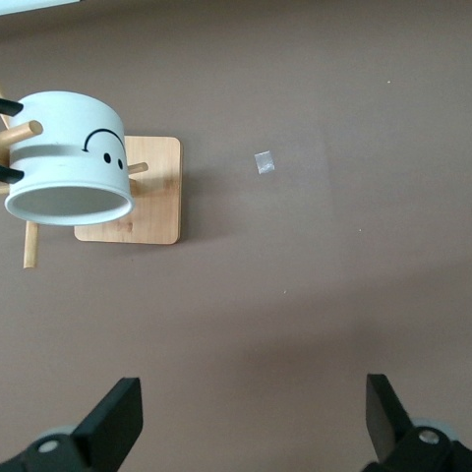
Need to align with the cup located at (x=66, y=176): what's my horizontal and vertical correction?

Shift 0.151 meters to the left and 0.099 meters up.

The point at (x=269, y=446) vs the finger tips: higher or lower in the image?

In the image, the point at (x=269, y=446) appears lower than the finger tips.

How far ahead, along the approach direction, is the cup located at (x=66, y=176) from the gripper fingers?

It's 0.129 meters.

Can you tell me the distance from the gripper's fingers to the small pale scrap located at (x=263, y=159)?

approx 0.444 meters

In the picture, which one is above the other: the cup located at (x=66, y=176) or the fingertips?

The cup located at (x=66, y=176) appears above the fingertips in the picture.

